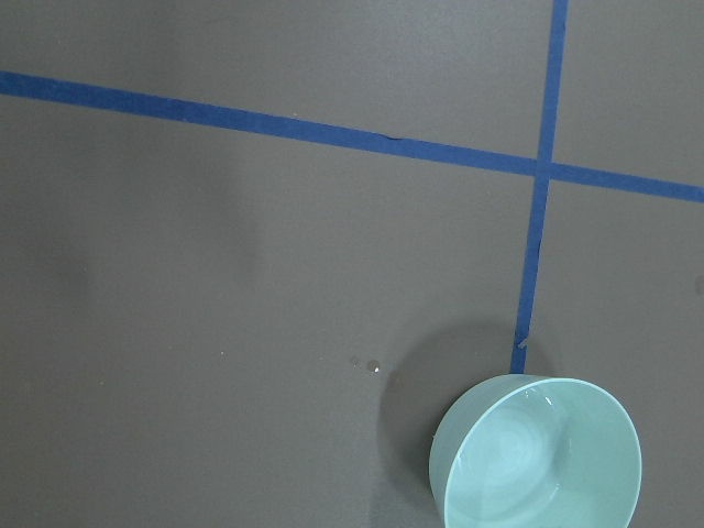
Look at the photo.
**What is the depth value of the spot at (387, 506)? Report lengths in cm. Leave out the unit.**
29.2

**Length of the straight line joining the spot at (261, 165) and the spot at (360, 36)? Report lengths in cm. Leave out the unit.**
8.4

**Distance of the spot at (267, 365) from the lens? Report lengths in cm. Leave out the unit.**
26.6

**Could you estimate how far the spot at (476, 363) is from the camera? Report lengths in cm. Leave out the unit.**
29.8

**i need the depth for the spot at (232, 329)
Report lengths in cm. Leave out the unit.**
26.0

